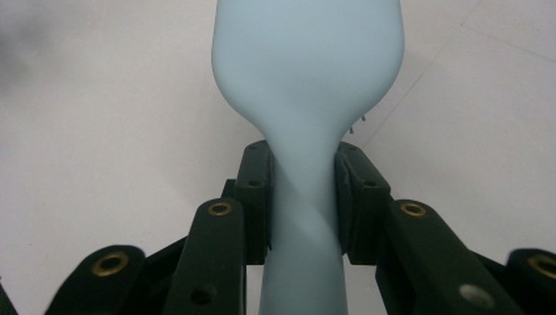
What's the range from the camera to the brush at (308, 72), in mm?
85 mm
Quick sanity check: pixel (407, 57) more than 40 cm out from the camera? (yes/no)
no
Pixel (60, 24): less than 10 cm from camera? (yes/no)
no
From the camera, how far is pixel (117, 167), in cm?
20.1 cm
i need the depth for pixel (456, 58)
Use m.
0.204 m
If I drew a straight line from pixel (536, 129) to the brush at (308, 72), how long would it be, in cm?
17.7 cm
